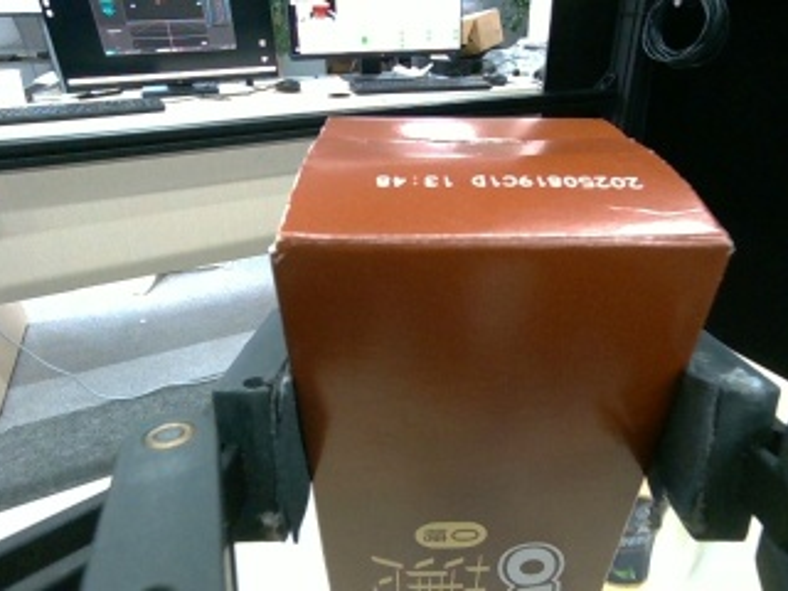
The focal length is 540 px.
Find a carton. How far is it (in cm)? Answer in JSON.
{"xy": [496, 358], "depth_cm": 7.1}
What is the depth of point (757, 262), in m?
1.18
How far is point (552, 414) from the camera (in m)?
0.08
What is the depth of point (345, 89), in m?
1.65
